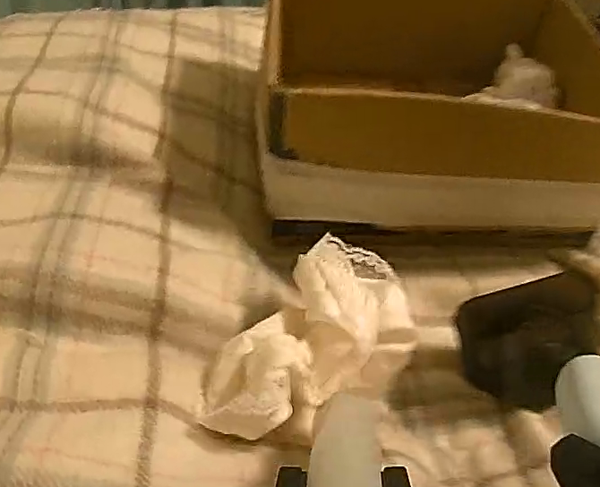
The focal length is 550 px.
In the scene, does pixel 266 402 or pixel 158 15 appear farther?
pixel 158 15

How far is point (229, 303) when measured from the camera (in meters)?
0.234

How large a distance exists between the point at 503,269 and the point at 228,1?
7.312 feet

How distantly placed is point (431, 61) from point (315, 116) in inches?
8.92

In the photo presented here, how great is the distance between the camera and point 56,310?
0.198 metres

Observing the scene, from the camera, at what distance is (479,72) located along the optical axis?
1.430ft

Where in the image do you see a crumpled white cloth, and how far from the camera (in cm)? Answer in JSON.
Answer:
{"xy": [312, 349], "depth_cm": 19.4}

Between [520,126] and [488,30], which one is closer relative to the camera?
[520,126]

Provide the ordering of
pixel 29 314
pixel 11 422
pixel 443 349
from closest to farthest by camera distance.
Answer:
pixel 11 422 → pixel 29 314 → pixel 443 349

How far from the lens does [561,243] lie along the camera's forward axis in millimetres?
331

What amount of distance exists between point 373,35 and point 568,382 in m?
0.327

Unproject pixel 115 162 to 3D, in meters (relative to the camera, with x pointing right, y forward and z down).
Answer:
(-0.098, 0.282, -0.046)

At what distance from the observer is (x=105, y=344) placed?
0.200 metres

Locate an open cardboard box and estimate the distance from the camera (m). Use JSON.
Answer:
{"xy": [441, 108], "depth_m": 0.247}

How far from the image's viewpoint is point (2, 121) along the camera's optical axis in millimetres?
274

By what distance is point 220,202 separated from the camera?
32.1 centimetres

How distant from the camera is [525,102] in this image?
1.218ft

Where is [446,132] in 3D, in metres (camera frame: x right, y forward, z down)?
(0.069, 0.257, -0.055)

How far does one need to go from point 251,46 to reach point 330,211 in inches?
8.56
